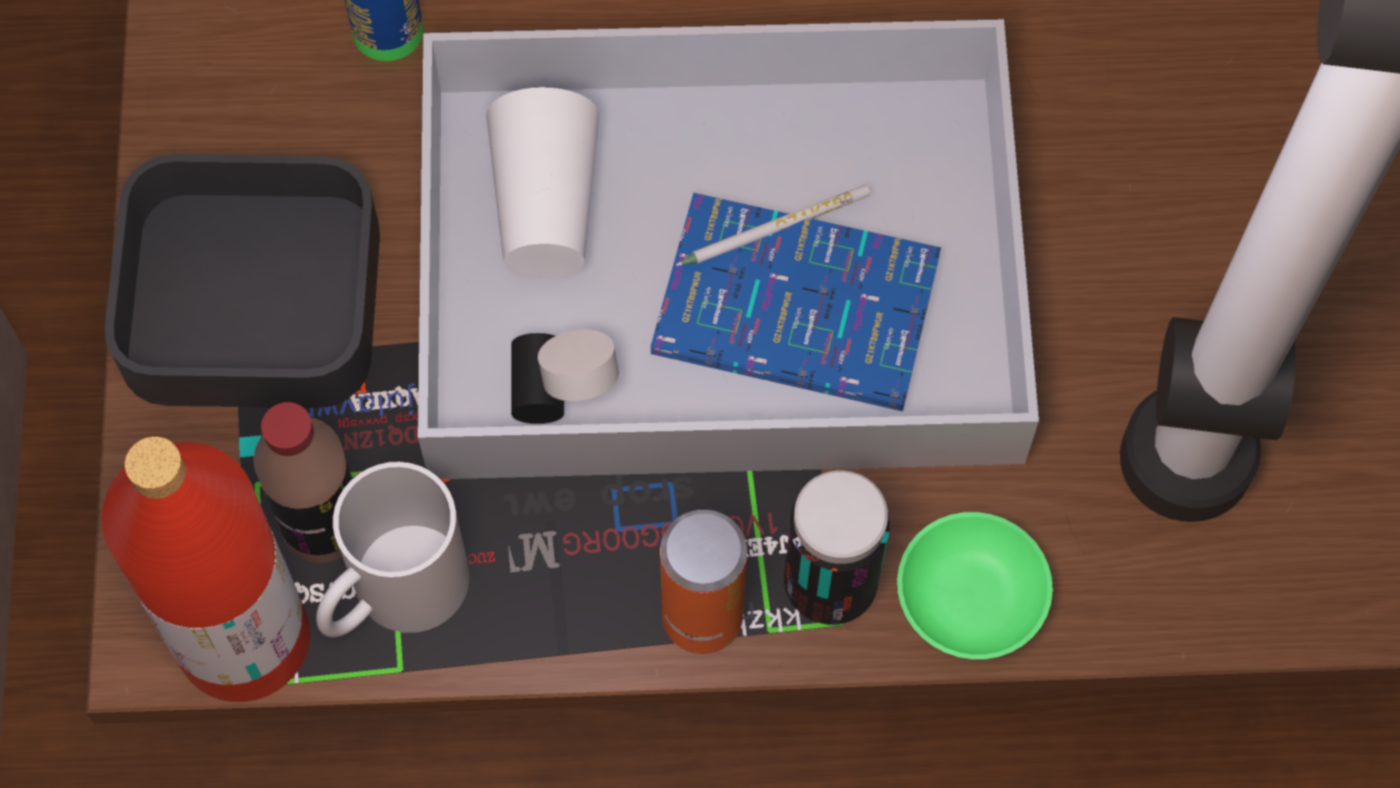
Of the two, pixel (890, 773) and the jar at (836, 547), which is closest to the camera?
Answer: The jar at (836, 547).
How much distance separates the camera from the bin at (244, 281)? A rough figure will do.
Answer: 1.8 m.
Please give distance of the jar at (836, 547) from the cylinder at (578, 365). A rough figure will do.
Answer: 0.2 m.
Depth of pixel (1316, 434) from the viewer? A rough figure will do.
Answer: 1.8 m.
